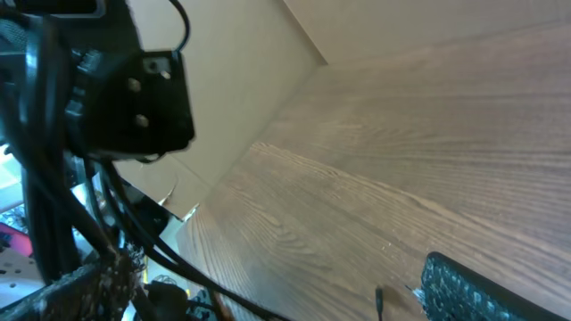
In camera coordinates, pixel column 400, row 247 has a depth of 39.8 centimeters.
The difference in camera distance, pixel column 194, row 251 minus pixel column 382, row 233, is 36.0 centimeters.
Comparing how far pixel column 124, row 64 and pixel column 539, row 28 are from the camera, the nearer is pixel column 124, row 64.
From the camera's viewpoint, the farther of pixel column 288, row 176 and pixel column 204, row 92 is pixel column 204, row 92.
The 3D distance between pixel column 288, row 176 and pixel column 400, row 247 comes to 36.2 centimeters.
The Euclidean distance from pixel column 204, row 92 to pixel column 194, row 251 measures 50.4 centimeters.
